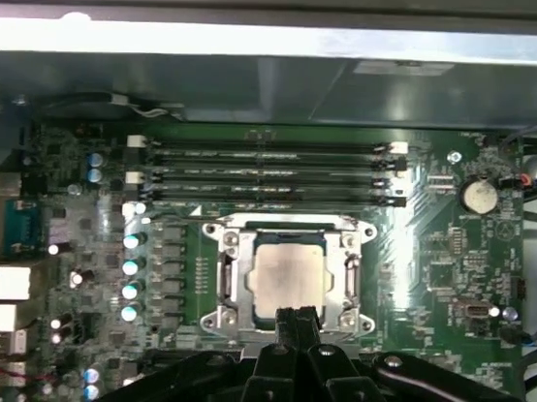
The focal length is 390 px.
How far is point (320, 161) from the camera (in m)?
0.232
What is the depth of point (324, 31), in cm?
8.3
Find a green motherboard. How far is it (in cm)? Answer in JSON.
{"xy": [438, 276], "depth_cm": 23.3}
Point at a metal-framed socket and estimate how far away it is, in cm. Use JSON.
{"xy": [226, 271], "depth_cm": 22.6}
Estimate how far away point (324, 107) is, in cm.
18.9
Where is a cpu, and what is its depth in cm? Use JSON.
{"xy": [288, 276], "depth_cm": 22.3}
